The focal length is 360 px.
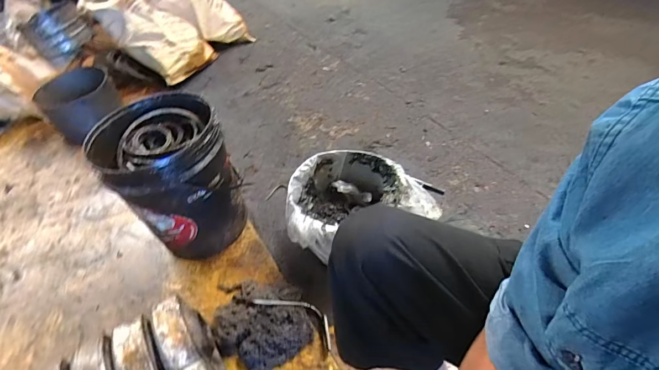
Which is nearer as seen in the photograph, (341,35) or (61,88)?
(61,88)

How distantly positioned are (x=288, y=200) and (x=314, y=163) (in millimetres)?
156

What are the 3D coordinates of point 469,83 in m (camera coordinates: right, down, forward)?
(0.641, -0.466, 1.648)

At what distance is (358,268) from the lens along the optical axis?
0.45m

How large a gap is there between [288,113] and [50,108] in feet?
3.11

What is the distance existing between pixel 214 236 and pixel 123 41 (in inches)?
49.88

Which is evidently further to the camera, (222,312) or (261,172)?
(261,172)

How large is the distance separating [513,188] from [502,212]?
120 mm

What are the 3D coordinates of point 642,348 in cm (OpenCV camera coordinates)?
(21.9, 11.5, 25.3)

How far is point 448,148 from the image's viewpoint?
129.7 cm

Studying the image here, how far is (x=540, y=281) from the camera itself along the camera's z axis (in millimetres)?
331

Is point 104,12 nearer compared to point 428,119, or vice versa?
point 428,119

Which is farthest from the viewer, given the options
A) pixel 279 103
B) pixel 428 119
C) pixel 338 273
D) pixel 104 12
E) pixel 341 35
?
pixel 341 35

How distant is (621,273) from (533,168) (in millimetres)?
1100

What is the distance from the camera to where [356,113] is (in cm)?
149.4

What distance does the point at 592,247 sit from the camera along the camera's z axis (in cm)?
26.0

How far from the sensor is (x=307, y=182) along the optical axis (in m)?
1.00

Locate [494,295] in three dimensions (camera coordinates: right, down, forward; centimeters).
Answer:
(20.2, 13.5, 44.2)

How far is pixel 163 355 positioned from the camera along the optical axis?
0.69 meters

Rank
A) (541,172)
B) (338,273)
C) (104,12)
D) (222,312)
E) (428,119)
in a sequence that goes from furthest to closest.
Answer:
1. (104,12)
2. (428,119)
3. (541,172)
4. (222,312)
5. (338,273)

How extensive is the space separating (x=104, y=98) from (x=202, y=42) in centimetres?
58.5

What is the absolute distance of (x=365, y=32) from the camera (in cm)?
222.4

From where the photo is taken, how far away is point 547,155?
4.071ft
